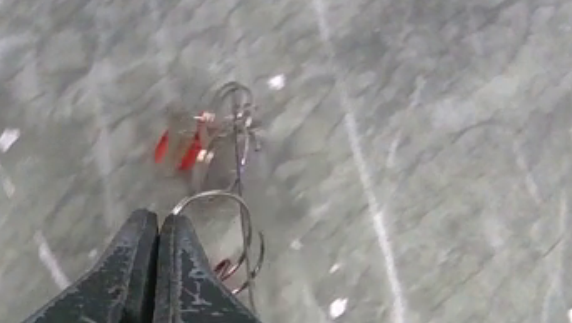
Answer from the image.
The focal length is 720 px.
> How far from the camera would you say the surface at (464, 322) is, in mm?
302 mm or so.
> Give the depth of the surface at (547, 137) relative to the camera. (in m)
Somewhere near 0.340 m.
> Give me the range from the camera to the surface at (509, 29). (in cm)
I'd say 35.1 cm.
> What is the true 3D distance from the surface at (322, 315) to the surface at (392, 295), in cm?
About 3.1 cm.
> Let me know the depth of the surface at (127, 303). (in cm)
Roughly 9.4 cm from the viewpoint.
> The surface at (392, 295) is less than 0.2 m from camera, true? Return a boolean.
false
